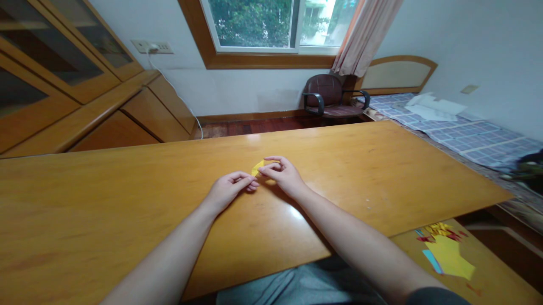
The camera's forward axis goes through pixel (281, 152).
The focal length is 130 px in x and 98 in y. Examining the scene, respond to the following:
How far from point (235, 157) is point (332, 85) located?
5.349 ft

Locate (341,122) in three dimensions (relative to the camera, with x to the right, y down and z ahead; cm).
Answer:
(88.0, -59.2, 196.2)

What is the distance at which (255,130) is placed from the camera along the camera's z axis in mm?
1685

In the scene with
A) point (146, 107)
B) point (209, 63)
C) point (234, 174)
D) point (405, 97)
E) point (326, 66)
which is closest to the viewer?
point (234, 174)

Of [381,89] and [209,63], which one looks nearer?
[209,63]

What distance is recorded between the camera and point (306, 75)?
4.863ft

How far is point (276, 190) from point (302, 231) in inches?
5.14

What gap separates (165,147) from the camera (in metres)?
0.458

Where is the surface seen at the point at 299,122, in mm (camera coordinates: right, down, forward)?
(246, -556, 1861)

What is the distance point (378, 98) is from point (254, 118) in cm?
157.0

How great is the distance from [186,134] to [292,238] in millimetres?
1553

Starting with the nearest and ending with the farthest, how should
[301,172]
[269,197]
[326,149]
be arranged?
[269,197] → [301,172] → [326,149]

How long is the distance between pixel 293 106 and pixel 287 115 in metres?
0.175

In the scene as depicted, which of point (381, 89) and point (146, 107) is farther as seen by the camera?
point (381, 89)

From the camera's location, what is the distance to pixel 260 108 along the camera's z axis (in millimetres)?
1724

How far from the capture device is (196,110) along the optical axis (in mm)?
1519

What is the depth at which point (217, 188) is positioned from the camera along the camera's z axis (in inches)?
10.89

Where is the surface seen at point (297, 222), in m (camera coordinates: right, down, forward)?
(0.035, 0.214, 0.303)

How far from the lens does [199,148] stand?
45.6 cm

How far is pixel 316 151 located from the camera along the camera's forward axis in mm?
473

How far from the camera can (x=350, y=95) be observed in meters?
1.561

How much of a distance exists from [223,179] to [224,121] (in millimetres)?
1674

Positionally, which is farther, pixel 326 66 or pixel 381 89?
pixel 381 89
